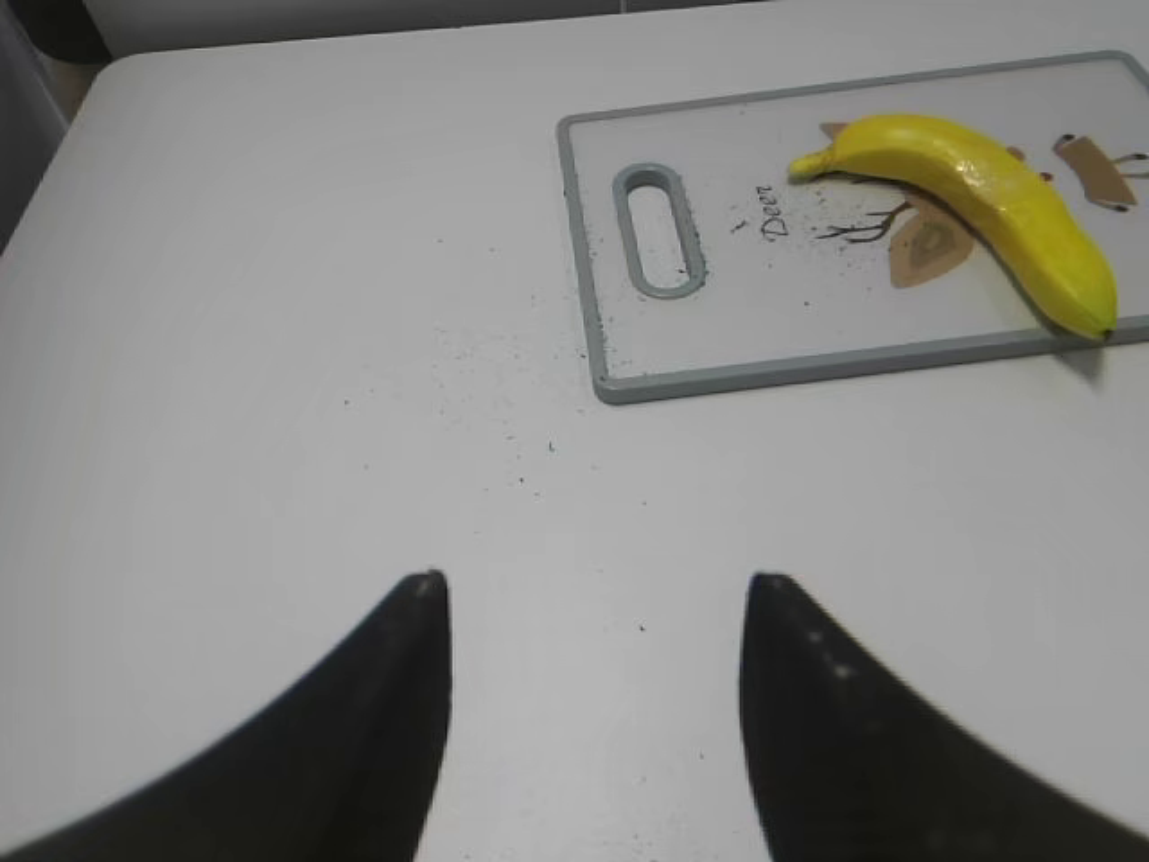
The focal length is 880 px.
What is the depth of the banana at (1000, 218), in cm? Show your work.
True span ≈ 16.3 cm
Opposite edges: (841, 132), (1114, 281)
Apparent span = √((1114 − 841)² + (281 − 132)²) = 311 px
Depth = focal length × true span / apparent span = 880 × 16.3 / 311 = 46.1 cm
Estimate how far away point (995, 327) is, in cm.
43.3
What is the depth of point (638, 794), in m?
0.315
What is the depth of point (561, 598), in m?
0.363
